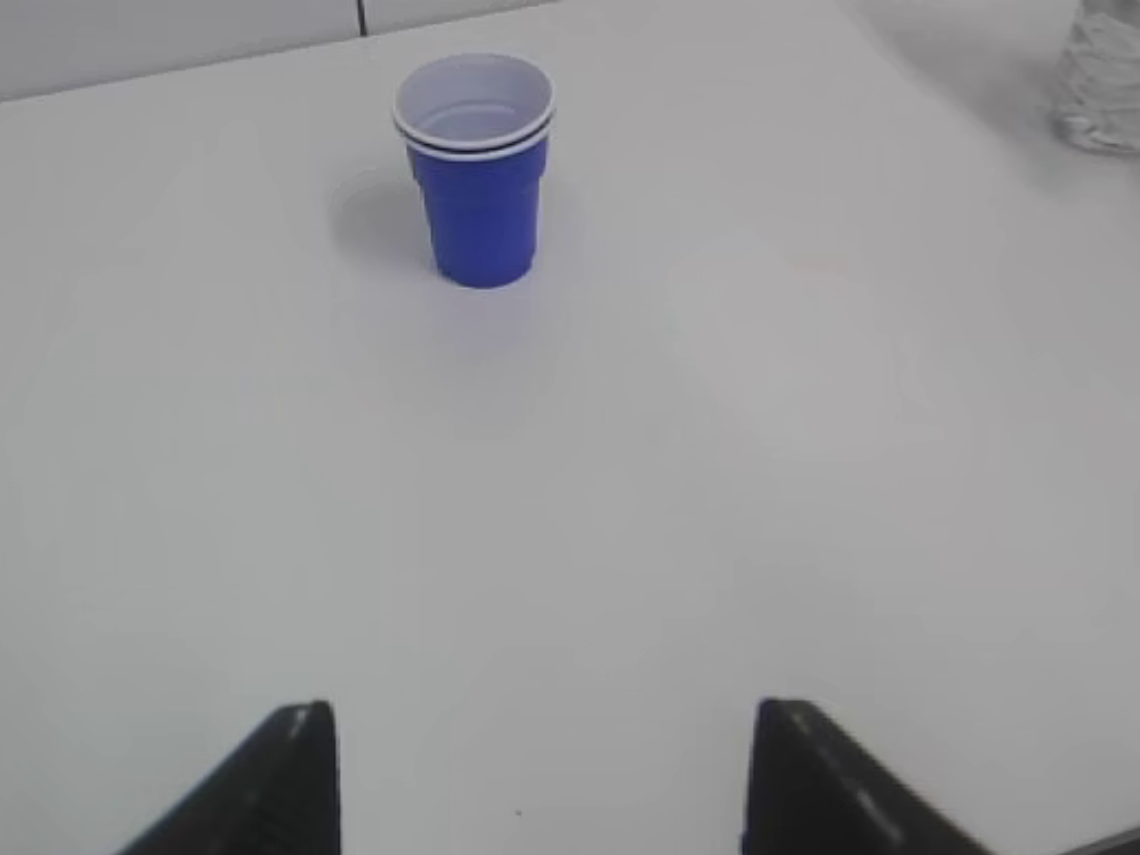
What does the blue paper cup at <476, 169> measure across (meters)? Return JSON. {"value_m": 0.059}
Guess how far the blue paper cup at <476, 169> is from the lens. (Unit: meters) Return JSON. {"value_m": 0.467}
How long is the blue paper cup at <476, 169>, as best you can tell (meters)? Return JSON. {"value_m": 0.106}
